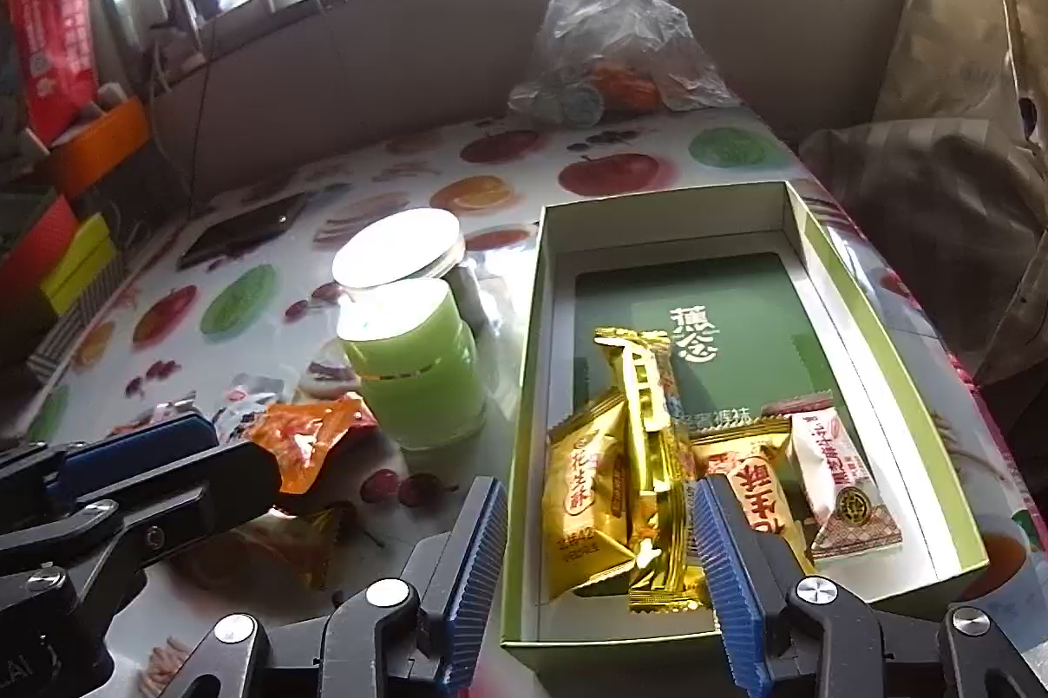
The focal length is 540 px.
Shifting the green box near (744,251) onto where the green jar near (407,342) is means going, along the camera's axes, 16.0 cm left, 5.5 cm down and 10.7 cm back.
Seen from the camera, the offset of the plastic bag near (614,48) from the green jar near (407,342) is 9.0 cm right, 28.1 cm up and 24.8 cm forward.
